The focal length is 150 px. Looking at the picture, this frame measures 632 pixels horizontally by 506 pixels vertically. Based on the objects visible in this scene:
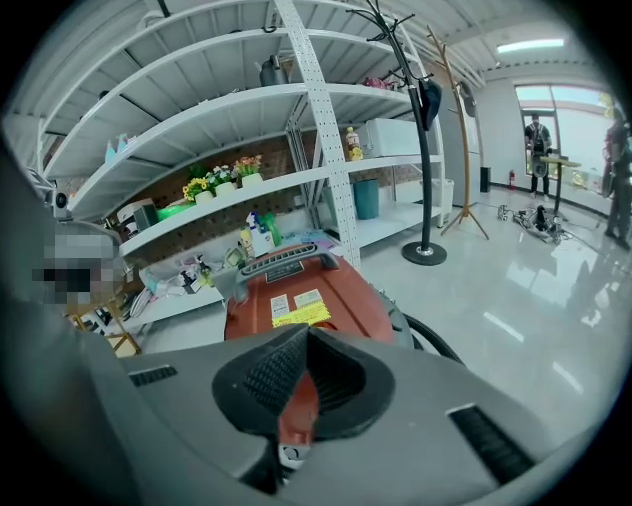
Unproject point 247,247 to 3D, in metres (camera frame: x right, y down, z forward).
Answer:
(-0.416, -0.033, 0.864)

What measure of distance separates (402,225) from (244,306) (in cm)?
105.9

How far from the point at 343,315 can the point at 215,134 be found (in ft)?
3.807

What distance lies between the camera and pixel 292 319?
0.156m

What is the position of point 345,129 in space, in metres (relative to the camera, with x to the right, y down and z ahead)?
(0.281, -1.152, 1.158)

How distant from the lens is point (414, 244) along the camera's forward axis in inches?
38.36

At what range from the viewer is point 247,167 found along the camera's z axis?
0.721 meters

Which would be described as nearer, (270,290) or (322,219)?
(270,290)

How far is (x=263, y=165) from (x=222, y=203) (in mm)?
745

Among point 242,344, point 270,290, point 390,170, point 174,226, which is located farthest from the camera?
point 390,170

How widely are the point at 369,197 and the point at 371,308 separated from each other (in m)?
1.042

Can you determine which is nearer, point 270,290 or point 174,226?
point 270,290

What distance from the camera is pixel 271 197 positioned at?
4.020ft

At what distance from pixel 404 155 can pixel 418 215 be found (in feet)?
1.496

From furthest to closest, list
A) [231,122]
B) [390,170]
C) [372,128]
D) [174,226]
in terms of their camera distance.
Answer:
[390,170] > [372,128] > [231,122] > [174,226]

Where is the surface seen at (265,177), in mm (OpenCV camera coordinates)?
(-420, -632, 1141)

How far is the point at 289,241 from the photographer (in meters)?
0.849

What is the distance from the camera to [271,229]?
100.6 cm

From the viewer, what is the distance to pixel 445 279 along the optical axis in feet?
2.115

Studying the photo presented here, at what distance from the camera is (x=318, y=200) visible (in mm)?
1214

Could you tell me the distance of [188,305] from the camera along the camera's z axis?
66.5 centimetres

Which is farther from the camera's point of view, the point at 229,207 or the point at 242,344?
the point at 229,207

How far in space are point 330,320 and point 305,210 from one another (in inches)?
50.15
